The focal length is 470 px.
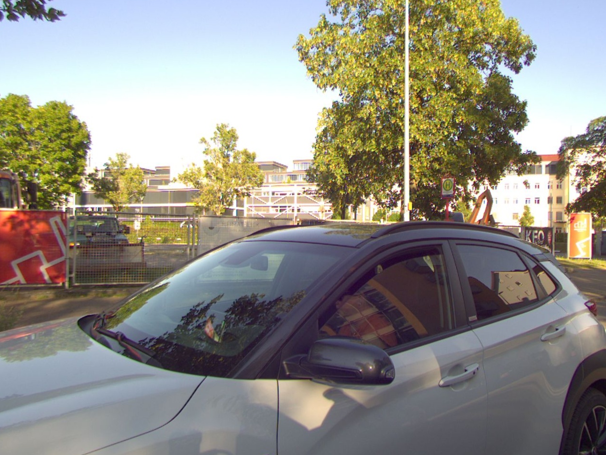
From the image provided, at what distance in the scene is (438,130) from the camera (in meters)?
15.8

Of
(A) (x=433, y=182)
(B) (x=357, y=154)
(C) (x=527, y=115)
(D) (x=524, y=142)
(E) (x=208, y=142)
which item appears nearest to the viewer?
(C) (x=527, y=115)

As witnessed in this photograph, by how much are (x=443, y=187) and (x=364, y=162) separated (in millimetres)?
4647

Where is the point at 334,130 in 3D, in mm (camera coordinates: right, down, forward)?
(1173, -3487, 17870)

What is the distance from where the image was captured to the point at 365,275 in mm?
3336

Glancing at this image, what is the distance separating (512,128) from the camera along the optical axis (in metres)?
17.0

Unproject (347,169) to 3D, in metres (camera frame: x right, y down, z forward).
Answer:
(1.76, -2.23, 19.02)

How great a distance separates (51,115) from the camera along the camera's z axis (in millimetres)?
27640

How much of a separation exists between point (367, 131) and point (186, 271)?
1453 centimetres

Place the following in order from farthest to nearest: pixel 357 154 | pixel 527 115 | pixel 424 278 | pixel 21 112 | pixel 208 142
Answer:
pixel 208 142 → pixel 21 112 → pixel 357 154 → pixel 527 115 → pixel 424 278

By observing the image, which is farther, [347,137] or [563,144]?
[563,144]

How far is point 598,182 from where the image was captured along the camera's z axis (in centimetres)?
3906

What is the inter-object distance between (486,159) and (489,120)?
225 cm

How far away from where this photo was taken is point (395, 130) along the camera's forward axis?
17008 millimetres

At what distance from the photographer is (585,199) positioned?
131ft

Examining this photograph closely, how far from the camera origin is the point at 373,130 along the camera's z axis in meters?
19.2

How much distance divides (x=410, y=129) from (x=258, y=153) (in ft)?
62.7

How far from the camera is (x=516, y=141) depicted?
55.0ft

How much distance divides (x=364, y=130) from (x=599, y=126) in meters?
33.9

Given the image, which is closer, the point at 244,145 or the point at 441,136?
the point at 441,136

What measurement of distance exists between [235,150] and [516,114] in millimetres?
20238

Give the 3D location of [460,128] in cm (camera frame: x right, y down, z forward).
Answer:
(516, -314, 1566)

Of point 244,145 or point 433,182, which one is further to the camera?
point 244,145
